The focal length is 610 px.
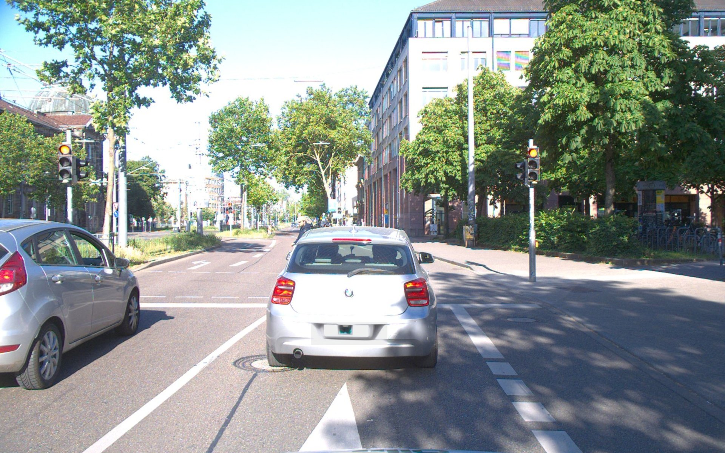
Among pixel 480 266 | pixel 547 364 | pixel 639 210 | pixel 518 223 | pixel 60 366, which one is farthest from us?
pixel 518 223

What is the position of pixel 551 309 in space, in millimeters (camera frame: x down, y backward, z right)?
(1470, -10884, 3266)

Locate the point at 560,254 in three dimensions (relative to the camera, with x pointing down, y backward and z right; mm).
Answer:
(1170, -23445, 7383)

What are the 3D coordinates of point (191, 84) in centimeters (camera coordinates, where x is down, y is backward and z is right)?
(-415, -1918, -557)

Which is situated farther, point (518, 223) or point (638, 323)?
point (518, 223)

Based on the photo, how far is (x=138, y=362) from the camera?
644cm

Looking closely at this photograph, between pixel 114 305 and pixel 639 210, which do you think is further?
pixel 639 210

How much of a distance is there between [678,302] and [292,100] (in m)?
70.7

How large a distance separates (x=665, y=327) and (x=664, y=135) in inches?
570

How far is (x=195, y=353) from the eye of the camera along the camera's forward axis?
683 cm

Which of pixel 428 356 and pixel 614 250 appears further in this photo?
pixel 614 250

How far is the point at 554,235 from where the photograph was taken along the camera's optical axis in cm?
2401

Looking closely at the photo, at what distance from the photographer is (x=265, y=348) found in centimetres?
723

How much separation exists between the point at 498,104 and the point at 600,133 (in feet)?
51.7

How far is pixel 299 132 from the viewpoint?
256 ft

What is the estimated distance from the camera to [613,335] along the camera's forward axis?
8.14 meters

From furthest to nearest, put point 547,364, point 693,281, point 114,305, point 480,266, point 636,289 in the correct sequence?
point 480,266 → point 693,281 → point 636,289 → point 114,305 → point 547,364

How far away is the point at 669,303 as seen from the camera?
35.6 ft

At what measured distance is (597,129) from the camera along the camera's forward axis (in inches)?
818

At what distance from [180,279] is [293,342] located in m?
10.5

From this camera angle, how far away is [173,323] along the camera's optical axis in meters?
8.72

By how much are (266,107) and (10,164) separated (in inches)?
1075

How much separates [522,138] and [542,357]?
24561mm
